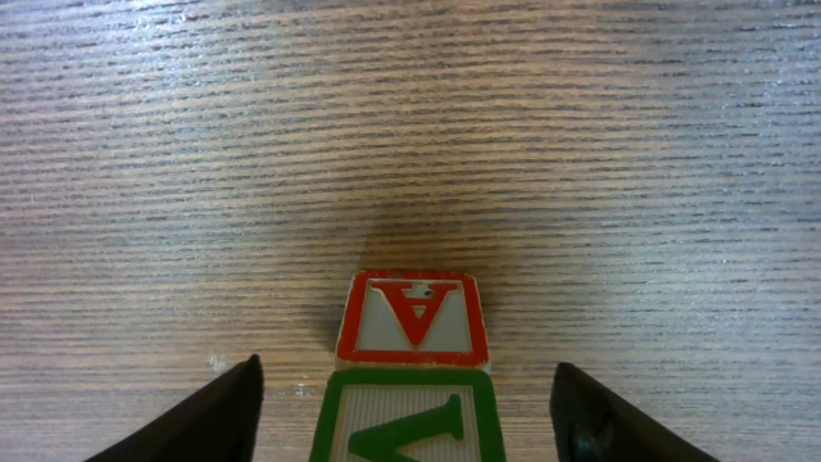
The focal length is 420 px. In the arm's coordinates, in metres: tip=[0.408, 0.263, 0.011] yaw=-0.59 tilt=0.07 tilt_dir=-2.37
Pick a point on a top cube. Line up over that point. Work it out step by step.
Top cube: pixel (412, 322)
Going straight down, the gripper lands at: (407, 320)
Offset right in the image ~ 0.002 m
Offset up in the image ~ 0.017 m
Image right, in the arm's axes = (cos(yaw), sin(yaw)) = (cos(-0.59), sin(-0.59)) = (0.831, -0.556)
Image up, in the arm's axes = (-sin(yaw), cos(yaw)) = (0.556, 0.831)
Move = offset right * image right + offset up * image up = 0.002 * (0.831, -0.556) + 0.017 * (0.556, 0.831) = (0.011, 0.013) m
Target = tip + move = (0.408, 0.263) + (0.011, 0.013) = (0.419, 0.276) m
Length of the move = sqrt(0.011**2 + 0.013**2) = 0.017 m
Lined up before moving (within 0.02 m)? 0.017 < 0.02, so yes
